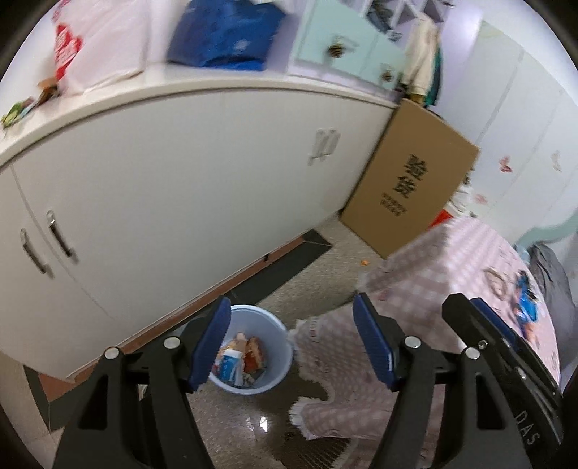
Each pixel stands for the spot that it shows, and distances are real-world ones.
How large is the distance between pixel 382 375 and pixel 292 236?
96.9 cm

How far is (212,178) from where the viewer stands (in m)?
0.444

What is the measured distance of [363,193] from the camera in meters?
1.168

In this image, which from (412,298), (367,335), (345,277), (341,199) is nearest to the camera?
(367,335)

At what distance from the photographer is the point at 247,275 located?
0.940 metres

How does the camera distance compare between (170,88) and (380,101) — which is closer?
(170,88)

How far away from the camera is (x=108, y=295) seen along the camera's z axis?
395 millimetres

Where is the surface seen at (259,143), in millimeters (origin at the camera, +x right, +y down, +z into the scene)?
(-70, -225, 474)

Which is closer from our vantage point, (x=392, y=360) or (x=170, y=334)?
(x=392, y=360)

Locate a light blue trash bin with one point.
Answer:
(276, 371)

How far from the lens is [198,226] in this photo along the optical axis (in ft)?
1.693

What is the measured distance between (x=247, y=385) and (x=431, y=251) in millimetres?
688

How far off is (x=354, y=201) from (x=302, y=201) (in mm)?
505

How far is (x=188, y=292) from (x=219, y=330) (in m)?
0.677

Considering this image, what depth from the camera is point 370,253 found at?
1.249 m

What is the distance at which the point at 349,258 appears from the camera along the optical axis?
3.863 ft

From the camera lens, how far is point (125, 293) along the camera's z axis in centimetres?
44.3

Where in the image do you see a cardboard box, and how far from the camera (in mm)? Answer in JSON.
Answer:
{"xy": [408, 177], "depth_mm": 951}

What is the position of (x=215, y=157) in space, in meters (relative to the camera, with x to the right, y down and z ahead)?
(-0.152, -0.169, 0.408)

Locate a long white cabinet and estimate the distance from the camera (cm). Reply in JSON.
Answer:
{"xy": [173, 180], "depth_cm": 36.9}
